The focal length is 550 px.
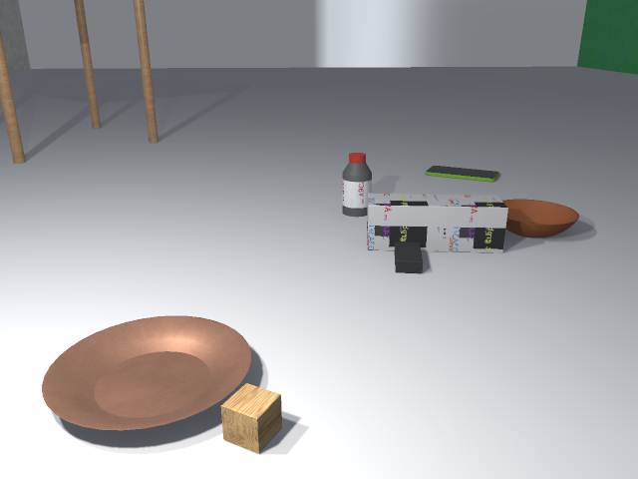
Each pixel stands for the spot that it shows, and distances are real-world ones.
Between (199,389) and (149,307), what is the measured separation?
0.637ft

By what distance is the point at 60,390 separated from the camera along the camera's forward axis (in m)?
0.485

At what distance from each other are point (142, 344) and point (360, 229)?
0.456 metres

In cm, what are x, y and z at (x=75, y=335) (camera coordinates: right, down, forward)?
(-26.7, 10.5, 60.7)

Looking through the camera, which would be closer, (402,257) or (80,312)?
(80,312)

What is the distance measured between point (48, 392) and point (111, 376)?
6.3 cm

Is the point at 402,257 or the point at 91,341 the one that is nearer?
the point at 91,341

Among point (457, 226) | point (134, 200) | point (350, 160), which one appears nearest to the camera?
point (457, 226)

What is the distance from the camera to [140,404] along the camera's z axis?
0.488 meters

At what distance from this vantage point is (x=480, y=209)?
0.805 metres

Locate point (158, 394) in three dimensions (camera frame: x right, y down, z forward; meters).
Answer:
(-0.145, 0.140, 0.501)

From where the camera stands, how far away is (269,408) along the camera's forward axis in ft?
1.437

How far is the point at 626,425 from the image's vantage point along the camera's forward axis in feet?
1.528

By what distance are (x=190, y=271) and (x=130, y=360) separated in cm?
22.7

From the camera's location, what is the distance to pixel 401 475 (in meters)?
0.414

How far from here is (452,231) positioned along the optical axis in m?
0.820

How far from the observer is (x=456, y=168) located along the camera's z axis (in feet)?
4.283

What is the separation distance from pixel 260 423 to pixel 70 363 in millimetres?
213

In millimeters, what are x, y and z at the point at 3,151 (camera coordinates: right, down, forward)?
(-882, -247, 1551)

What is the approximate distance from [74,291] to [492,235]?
58.4 cm

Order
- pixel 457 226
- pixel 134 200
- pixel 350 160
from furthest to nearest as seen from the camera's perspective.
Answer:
1. pixel 134 200
2. pixel 350 160
3. pixel 457 226

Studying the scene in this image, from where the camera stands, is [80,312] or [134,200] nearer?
[80,312]

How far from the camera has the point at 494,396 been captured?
0.503 meters
